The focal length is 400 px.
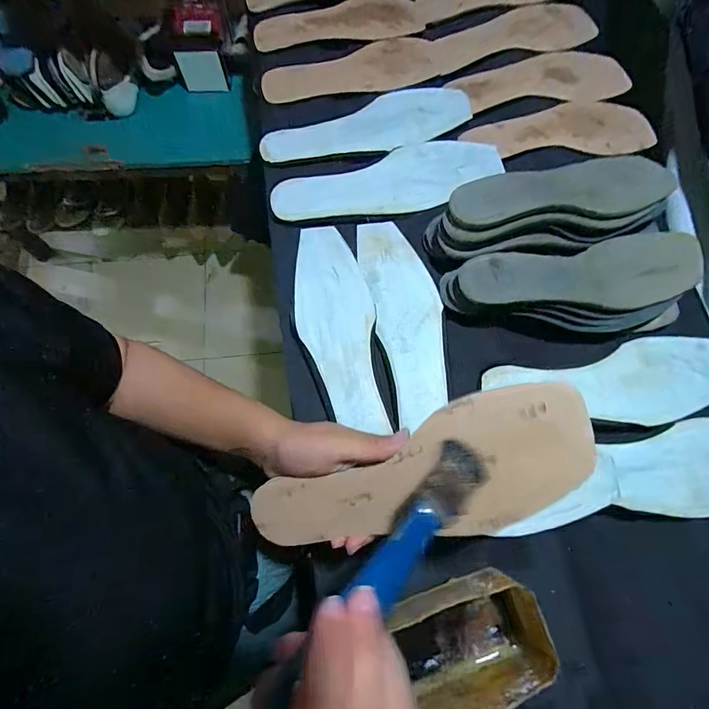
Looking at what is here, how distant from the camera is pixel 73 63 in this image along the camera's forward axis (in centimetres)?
82.1

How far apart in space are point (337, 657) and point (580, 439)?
179 mm

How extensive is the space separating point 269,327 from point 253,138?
0.649m

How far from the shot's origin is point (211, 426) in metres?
0.338

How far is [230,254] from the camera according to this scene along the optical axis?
4.694 feet

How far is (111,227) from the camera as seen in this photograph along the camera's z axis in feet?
4.101

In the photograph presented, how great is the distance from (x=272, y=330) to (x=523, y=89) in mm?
1083

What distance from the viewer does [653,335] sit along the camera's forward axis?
43.0 cm

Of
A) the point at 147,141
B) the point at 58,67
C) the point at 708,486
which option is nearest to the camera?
the point at 708,486

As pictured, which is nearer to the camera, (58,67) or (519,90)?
(519,90)

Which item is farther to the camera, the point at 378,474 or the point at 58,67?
the point at 58,67

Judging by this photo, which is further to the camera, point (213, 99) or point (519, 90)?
point (213, 99)

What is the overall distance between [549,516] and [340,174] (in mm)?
436

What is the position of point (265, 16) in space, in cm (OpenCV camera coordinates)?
(-13.1, -49.9, 59.2)

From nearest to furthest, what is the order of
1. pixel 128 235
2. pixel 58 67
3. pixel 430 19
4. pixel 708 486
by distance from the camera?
pixel 708 486
pixel 430 19
pixel 58 67
pixel 128 235

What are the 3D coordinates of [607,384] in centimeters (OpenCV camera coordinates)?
(26.2, 3.1, 41.5)

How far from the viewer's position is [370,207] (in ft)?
1.552

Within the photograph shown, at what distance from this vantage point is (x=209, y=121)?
91.9 cm

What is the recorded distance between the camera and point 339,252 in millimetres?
458

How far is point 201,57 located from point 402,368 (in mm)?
860

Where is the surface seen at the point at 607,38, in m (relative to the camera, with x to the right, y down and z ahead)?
(0.439, -0.549, 0.696)

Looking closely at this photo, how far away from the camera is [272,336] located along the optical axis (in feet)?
4.757

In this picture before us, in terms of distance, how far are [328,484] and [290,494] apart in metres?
0.032
